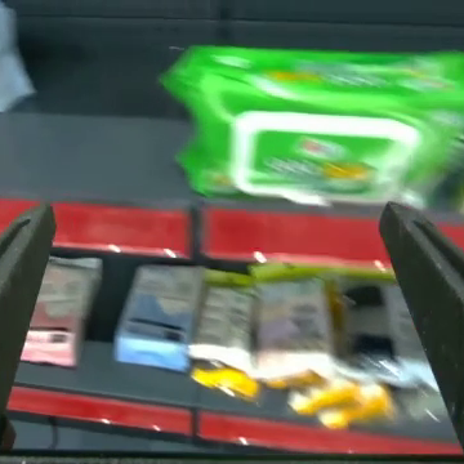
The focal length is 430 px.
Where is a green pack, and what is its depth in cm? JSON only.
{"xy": [329, 124], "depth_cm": 28.1}
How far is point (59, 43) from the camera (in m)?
0.573
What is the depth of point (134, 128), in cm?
44.5
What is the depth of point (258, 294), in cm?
76.1
